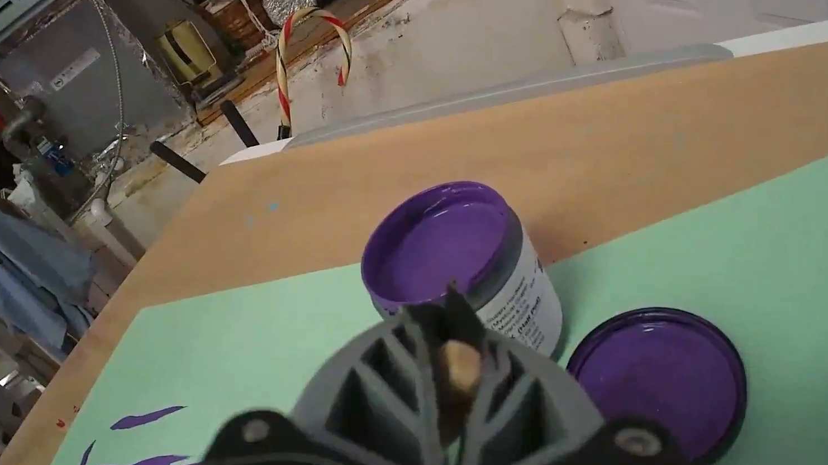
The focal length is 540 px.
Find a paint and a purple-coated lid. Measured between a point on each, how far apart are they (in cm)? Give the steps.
Paint: pixel (456, 234), depth ≈ 24.2 cm
Purple-coated lid: pixel (660, 364), depth ≈ 21.7 cm
Offset across the image ≈ 9.9 cm
Depth offset = 24.2 - 21.7 = 2.5 cm
Distance = sqrt(offset across the image^2 + depth offset^2) = sqrt(9.9^2 + 2.5^2) = 10.2 cm
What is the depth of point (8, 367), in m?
1.195
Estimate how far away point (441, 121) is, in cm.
45.7
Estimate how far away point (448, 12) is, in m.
1.586
